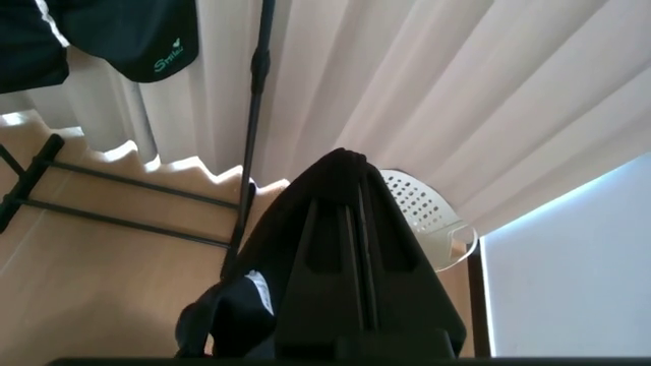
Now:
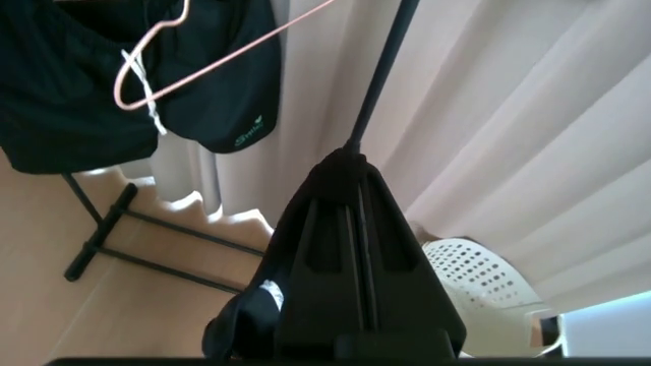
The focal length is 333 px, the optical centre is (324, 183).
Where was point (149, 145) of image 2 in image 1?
[57, 69]
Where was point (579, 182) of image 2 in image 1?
[483, 100]
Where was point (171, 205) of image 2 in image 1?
[104, 156]
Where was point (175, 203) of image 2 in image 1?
[108, 153]
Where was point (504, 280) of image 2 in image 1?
[430, 206]
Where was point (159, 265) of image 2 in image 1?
[94, 214]
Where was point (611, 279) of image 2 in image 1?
[518, 196]
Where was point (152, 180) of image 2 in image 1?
[79, 131]
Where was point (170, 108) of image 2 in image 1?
[69, 17]
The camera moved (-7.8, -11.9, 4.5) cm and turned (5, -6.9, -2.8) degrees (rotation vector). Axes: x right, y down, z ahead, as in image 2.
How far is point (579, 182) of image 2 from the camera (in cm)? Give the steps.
Match in image 1: (483, 100)
Lens distortion: small
With the camera's turn undone = (483, 100) rotated by (-5, 6.9, 2.8) degrees = (536, 135)
Parallax in y = 135 − 182 = -47 px
Pixels from centre = 135 − 183 = -48 px
Depth = (focal length × move down − pixels from centre × move ahead) ÷ parallax = (333 × (-11.9) − (-48) × 4.5) ÷ (-47) = (-3962.7 − (-216)) ÷ (-47) = -3746.7 ÷ (-47) = 79.7 cm
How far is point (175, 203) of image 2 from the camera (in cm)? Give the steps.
Match in image 1: (108, 153)
Lens distortion: small
With the camera's turn undone = (108, 153) rotated by (-5, 6.9, 2.8) degrees = (163, 174)
Parallax in y = 174 − 203 = -29 px
Pixels from centre = 174 − 183 = -9 px
Depth = (focal length × move down − pixels from centre × move ahead) ÷ parallax = (333 × (-11.9) − (-9) × 4.5) ÷ (-29) = (-3962.7 − (-40.5)) ÷ (-29) = -3922.2 ÷ (-29) = 135.2 cm
